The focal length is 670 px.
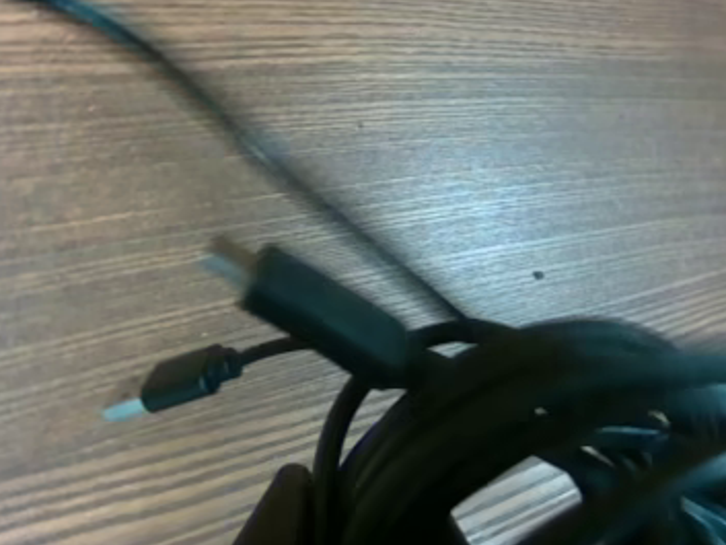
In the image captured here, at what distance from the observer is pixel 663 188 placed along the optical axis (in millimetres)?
350

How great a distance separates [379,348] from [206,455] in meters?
0.144

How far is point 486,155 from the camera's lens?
29.0 centimetres

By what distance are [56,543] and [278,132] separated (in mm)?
154

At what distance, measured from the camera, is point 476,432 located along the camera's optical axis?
92 mm

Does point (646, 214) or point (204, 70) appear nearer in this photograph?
point (204, 70)

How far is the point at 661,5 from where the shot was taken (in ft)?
1.141

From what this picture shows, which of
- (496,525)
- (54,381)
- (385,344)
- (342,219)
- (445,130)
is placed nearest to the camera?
(385,344)

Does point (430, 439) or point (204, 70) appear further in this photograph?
point (204, 70)

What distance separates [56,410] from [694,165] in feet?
1.093

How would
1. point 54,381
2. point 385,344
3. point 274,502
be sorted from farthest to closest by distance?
point 54,381 > point 385,344 > point 274,502

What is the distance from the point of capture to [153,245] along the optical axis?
219mm

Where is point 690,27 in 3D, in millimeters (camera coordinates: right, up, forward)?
(178, 133, 360)

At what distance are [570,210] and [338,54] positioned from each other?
13.5 cm

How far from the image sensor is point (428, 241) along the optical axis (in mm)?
274

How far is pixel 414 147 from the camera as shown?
270mm

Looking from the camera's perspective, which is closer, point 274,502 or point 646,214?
point 274,502

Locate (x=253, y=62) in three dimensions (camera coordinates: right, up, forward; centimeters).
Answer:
(-3.9, 7.4, 23.6)

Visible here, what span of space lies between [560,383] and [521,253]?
20.9cm

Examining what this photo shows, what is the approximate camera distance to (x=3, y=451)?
19.7cm

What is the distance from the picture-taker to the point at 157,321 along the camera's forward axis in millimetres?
220

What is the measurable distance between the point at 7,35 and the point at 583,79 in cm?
24.6

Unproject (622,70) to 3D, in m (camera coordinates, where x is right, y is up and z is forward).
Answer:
(0.130, 0.101, 0.333)
